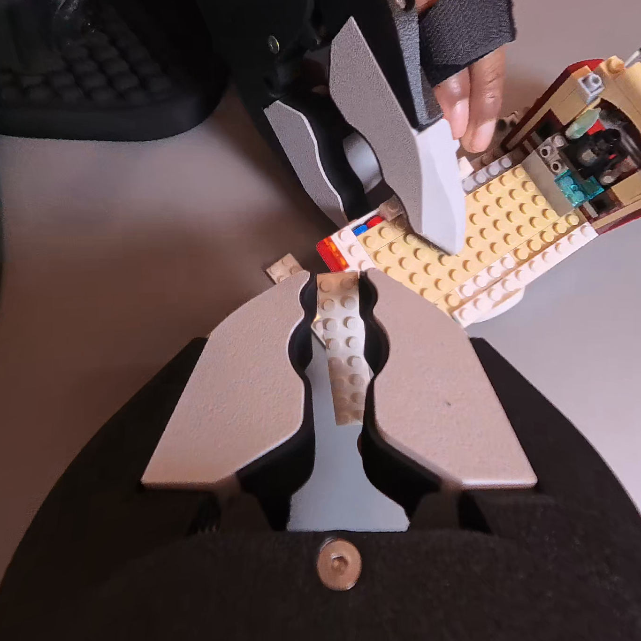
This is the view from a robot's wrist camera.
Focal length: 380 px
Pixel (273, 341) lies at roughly 94 mm from the camera.
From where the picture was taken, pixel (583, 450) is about 67 mm away.
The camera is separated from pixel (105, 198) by 236 mm.
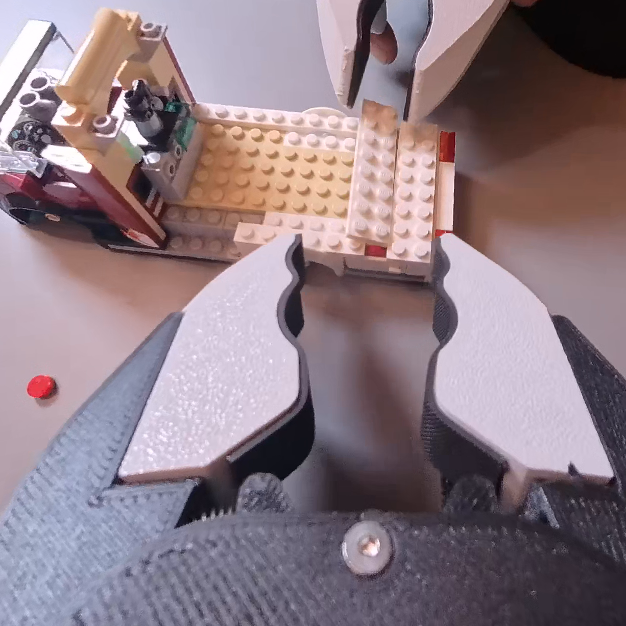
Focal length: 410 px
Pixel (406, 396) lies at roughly 152 mm from the camera.
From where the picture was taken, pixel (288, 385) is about 79 mm away.
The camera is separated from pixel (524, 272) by 161 mm.
